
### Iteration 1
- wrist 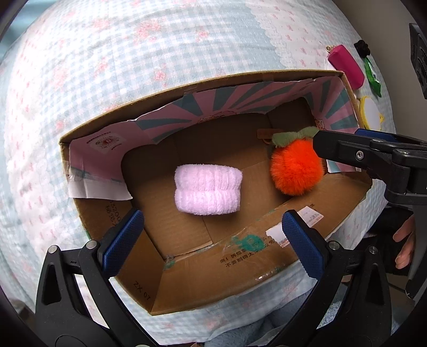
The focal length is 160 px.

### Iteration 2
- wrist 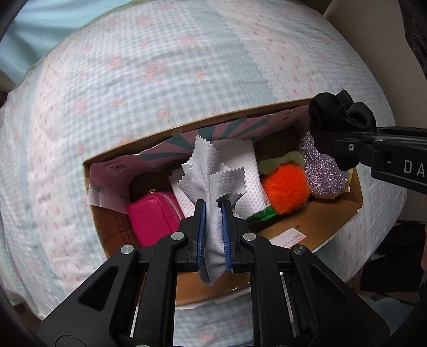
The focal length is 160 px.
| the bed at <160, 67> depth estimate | 10 in |
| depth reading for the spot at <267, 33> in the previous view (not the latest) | 9 in |
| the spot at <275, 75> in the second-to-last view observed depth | 5 in |
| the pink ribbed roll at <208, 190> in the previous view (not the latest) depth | 6 in |
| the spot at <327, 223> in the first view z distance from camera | 6 in |
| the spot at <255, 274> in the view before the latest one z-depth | 5 in |
